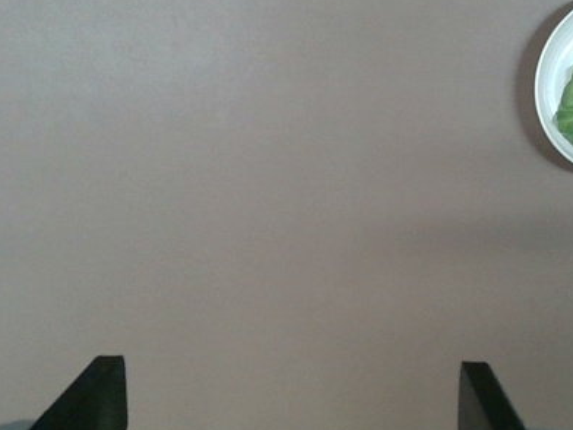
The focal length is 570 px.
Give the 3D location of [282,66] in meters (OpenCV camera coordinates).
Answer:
(-0.004, -0.161, 0.605)

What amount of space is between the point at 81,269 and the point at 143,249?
7.8 cm

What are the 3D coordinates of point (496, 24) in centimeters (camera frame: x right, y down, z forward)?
(22.5, -20.4, 57.8)

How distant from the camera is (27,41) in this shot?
61.8 cm

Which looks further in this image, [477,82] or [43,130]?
[43,130]

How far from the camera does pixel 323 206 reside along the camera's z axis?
0.639 m

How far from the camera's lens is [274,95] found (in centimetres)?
61.3

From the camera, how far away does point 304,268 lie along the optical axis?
65.7 cm

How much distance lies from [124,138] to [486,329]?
46.8cm

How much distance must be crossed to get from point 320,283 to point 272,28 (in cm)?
29.0

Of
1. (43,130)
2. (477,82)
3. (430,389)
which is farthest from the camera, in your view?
(430,389)

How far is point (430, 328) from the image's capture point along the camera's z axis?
66.4 cm

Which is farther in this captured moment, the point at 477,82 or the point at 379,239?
the point at 379,239

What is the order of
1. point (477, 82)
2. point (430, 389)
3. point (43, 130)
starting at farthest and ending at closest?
point (430, 389) > point (43, 130) > point (477, 82)

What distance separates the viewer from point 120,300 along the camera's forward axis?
2.234 ft

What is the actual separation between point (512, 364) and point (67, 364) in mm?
528

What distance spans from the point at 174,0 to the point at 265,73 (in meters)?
0.122

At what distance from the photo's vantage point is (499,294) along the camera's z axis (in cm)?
64.9

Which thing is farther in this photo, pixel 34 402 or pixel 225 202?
pixel 34 402

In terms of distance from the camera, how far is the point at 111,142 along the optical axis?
63.8 cm

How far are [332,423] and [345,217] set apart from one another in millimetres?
257

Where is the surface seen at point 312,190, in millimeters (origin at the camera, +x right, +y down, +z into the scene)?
(29, -28, 635)

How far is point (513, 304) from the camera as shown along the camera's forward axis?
65.0cm
